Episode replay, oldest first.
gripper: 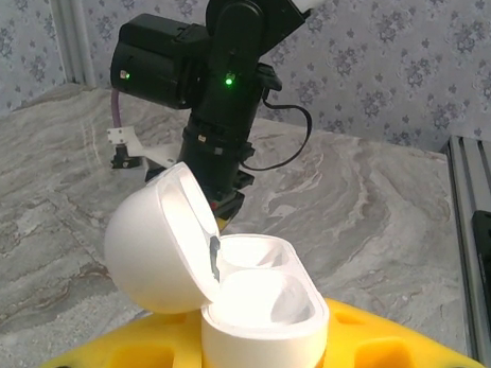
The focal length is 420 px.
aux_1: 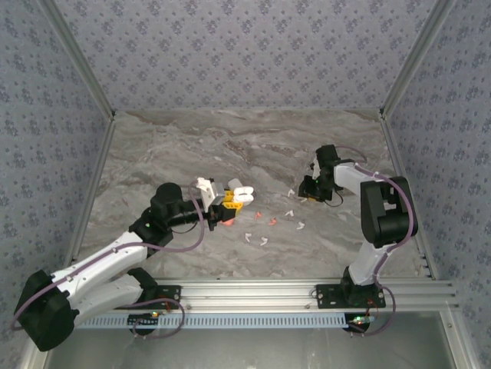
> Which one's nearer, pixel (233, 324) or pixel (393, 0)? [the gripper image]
pixel (233, 324)
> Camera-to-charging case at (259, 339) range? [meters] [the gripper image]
0.061 m
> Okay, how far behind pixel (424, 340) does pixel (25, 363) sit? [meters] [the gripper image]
0.273 m
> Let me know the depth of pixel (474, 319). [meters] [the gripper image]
0.392 m
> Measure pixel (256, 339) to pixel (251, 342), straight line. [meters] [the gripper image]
0.001 m
